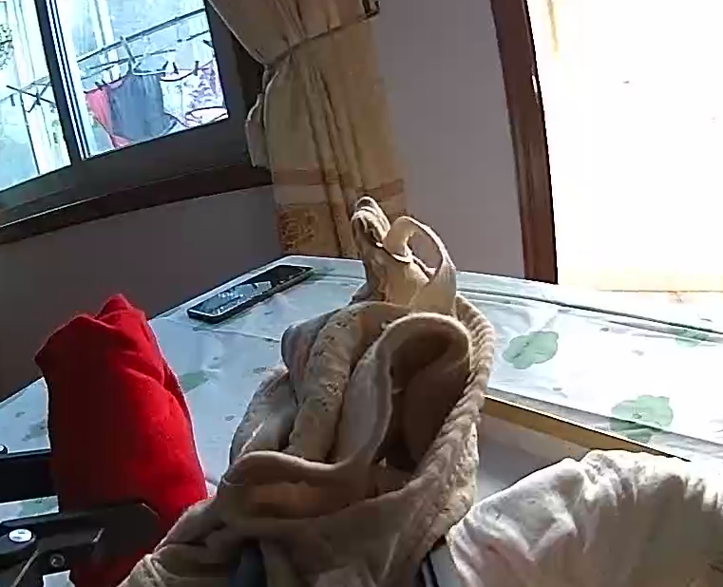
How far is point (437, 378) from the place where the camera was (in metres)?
0.121

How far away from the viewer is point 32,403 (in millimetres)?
571

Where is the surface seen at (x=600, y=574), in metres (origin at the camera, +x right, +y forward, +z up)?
(0.098, 0.203, -0.109)

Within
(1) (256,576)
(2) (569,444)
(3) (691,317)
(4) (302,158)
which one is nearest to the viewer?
(1) (256,576)

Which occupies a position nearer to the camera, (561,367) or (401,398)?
(401,398)

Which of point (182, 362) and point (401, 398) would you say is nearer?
point (401, 398)

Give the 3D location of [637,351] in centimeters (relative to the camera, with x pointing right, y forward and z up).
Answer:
(23.5, 46.3, -4.2)

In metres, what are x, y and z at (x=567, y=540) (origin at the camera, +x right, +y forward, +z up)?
(0.083, 0.207, -0.094)

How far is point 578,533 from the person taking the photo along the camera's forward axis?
0.209 meters

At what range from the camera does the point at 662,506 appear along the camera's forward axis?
0.209 meters

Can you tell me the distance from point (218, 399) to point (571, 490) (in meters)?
0.354

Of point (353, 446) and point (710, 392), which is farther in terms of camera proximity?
point (710, 392)

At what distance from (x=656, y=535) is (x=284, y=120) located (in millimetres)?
1108

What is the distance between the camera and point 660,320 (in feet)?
1.669

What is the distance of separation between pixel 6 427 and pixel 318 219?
0.802 metres

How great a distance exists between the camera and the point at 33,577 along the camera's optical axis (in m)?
0.171

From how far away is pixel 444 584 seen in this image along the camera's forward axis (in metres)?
0.095

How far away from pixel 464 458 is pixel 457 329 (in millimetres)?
27

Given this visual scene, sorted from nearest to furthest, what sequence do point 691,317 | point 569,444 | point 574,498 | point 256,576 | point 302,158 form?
point 256,576, point 574,498, point 569,444, point 691,317, point 302,158

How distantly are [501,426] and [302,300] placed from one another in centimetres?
36.8

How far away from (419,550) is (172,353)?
0.562m

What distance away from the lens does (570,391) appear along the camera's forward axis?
422 mm

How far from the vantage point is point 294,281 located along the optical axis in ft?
2.521
